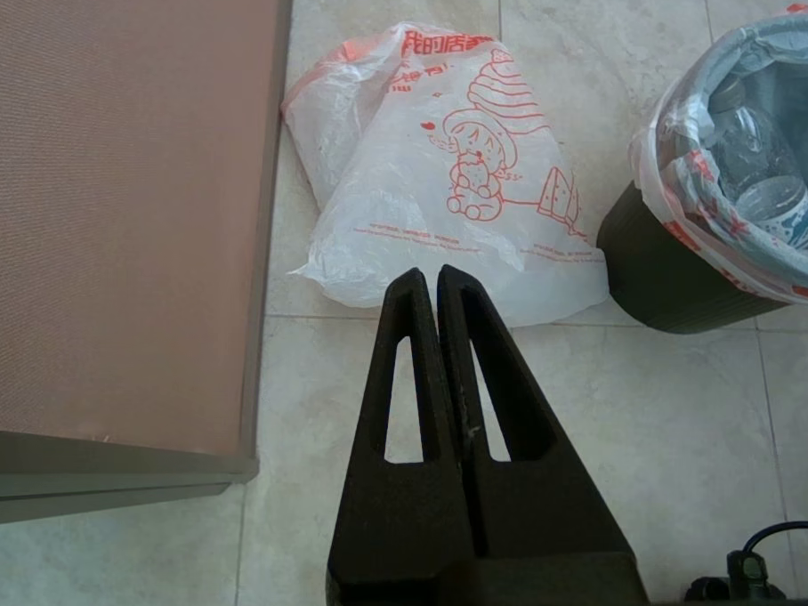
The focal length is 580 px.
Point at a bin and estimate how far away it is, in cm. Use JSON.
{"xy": [660, 278], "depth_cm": 60.6}
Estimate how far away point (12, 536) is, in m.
0.64
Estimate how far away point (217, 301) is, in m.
0.51
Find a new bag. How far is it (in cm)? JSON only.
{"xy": [438, 181], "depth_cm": 61.7}
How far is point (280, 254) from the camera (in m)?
0.73
